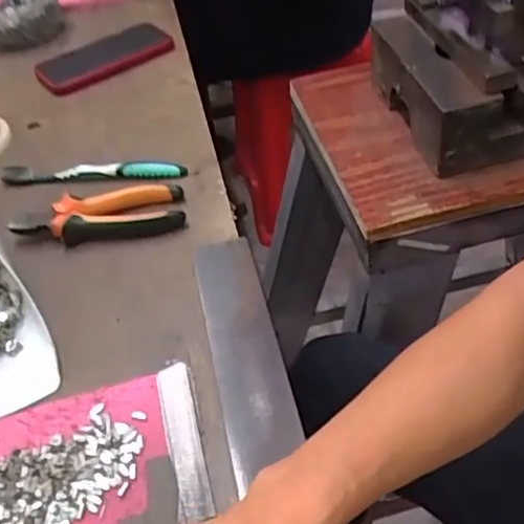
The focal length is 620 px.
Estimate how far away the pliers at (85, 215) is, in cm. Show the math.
Edges: (11, 231), (183, 210)
Actual size parallel to the image plane: about 15.8 cm
Size in the image = sqrt((183 - 11)^2 + (231 - 210)^2) = 173 px
Distance = focal length * actual size / size in the image = 620 * 15.8 / 173 = 56.6 cm
